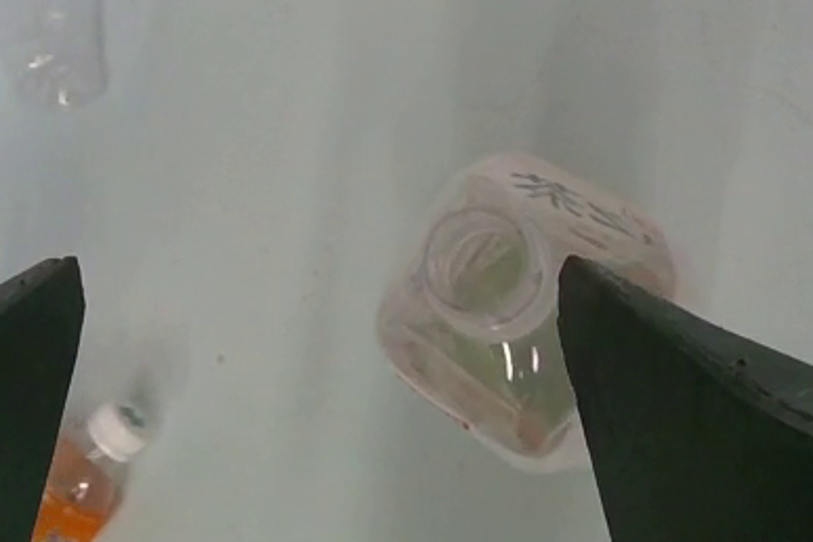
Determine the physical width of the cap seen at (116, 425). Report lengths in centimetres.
3.3 centimetres

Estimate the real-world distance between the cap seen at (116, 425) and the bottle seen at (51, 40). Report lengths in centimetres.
29.1 centimetres

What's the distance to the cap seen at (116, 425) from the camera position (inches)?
18.0 inches

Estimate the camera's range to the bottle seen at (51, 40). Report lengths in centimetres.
60.0 centimetres

